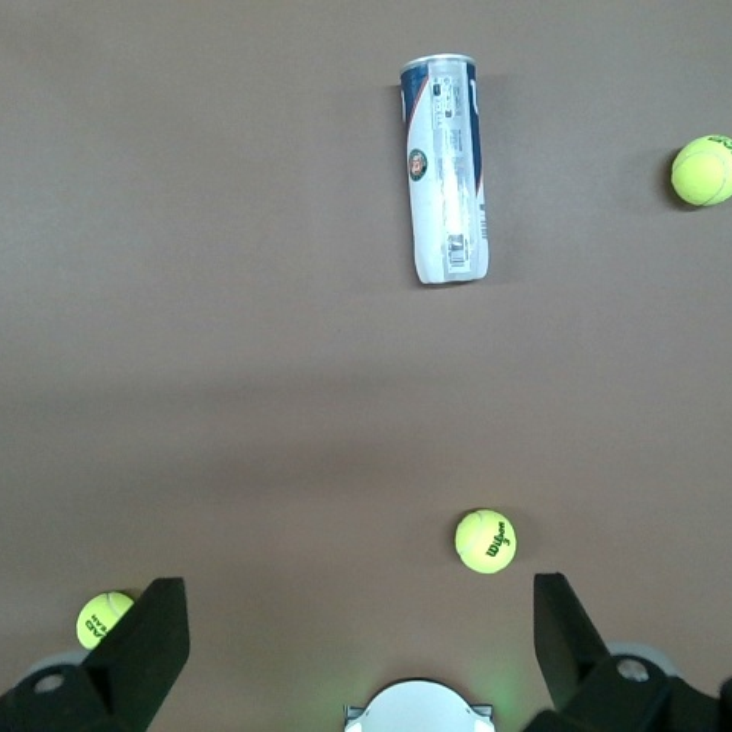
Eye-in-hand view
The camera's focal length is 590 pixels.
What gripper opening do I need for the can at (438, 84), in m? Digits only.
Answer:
0.071
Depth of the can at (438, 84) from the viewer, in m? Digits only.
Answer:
0.552
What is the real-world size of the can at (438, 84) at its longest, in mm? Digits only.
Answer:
210
